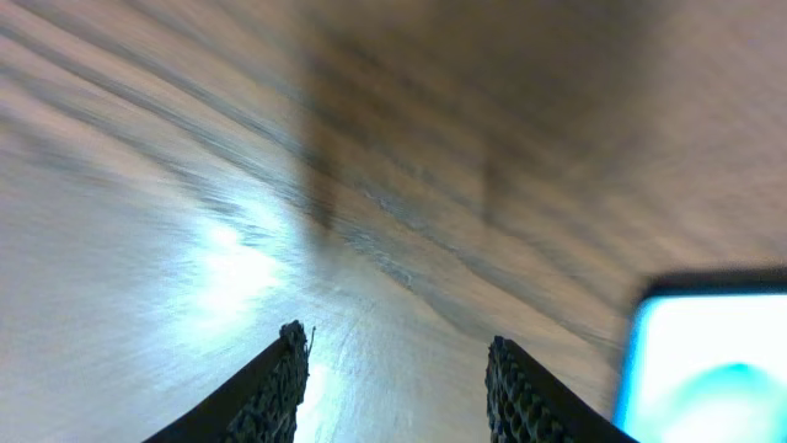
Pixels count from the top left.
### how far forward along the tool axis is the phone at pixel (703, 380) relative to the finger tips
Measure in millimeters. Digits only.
32

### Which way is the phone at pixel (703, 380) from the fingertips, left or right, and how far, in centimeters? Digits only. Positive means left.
-11.2

